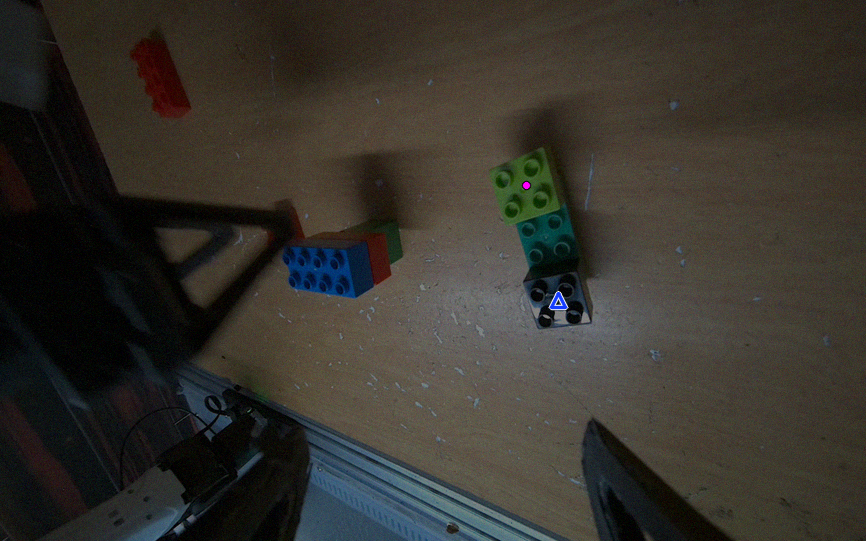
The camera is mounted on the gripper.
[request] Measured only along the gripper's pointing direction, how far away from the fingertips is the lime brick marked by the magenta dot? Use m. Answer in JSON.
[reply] {"value_m": 0.102}
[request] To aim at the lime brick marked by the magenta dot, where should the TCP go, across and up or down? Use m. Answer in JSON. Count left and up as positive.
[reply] {"left_m": -0.046, "up_m": 0.052}
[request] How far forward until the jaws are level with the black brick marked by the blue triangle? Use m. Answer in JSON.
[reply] {"value_m": 0.086}
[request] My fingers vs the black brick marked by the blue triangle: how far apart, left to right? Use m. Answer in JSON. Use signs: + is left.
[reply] {"left_m": -0.067}
